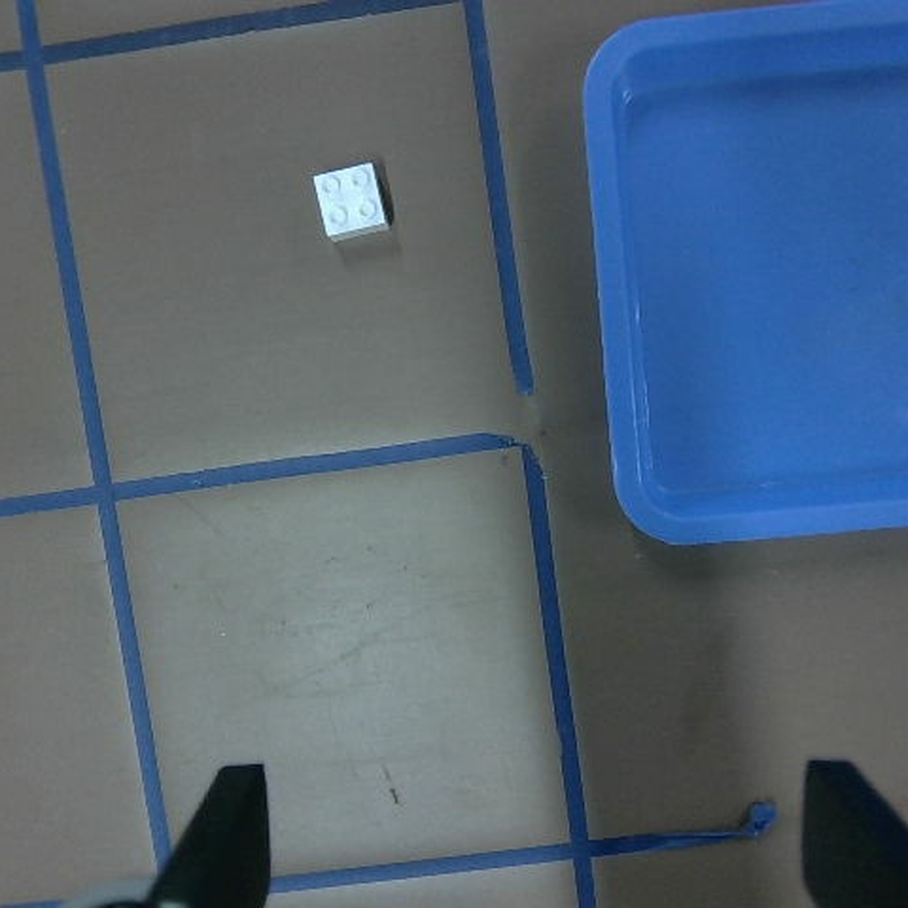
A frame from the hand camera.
Relative to where the gripper currently aims, the white block at pixel x=347, y=193 lies 80mm left and 166mm up.
The sideways correction needed to align the end effector with the blue tray at pixel x=831, y=184 is 181mm right.
Projected onto the approach axis, the distance from the fingertips to the blue tray at pixel x=831, y=184 comes to 329mm.
